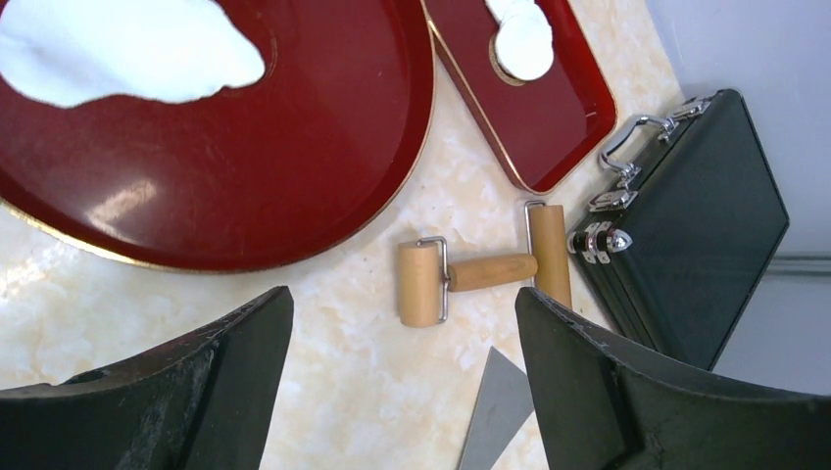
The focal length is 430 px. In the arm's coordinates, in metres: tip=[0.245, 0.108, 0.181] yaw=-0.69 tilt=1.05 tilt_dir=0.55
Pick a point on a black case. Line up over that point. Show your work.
Black case: at (686, 245)
Spot straight below the gripper: (289, 286)
Gap right in the image: about 0.370 m
Gap up in the image: about 0.039 m
Image right, in the arm's axes = (cos(yaw), sin(yaw)) = (cos(-0.69), sin(-0.69)) = (0.771, -0.637)
Image up, in the arm's axes = (-sin(yaw), cos(yaw)) = (0.637, 0.771)
Move = gap right * image right + gap up * image up = 0.370 * (0.771, -0.637) + 0.039 * (0.637, 0.771) = (0.310, -0.206) m
Target = tip + move = (0.245, 0.108) + (0.310, -0.206) = (0.555, -0.098) m
Distance to move = sqrt(0.310^2 + (-0.206)^2) = 0.372 m
Already lined up (within 0.02 m)? 0.372 >= 0.02, so no
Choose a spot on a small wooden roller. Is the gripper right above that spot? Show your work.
Small wooden roller: at (461, 274)
Spot straight below the gripper: (289, 286)
Gap right in the image: about 0.127 m
Gap up in the image: about 0.009 m
Image right, in the arm's axes = (cos(yaw), sin(yaw)) = (cos(-0.69), sin(-0.69)) = (0.771, -0.637)
Image up, in the arm's axes = (-sin(yaw), cos(yaw)) = (0.637, 0.771)
Move = gap right * image right + gap up * image up = 0.127 * (0.771, -0.637) + 0.009 * (0.637, 0.771) = (0.104, -0.074) m
Target = tip + move = (0.245, 0.108) + (0.104, -0.074) = (0.349, 0.034) m
Distance to move = sqrt(0.104^2 + (-0.074)^2) = 0.128 m
Lined up (within 0.02 m)? 0.128 >= 0.02, so no
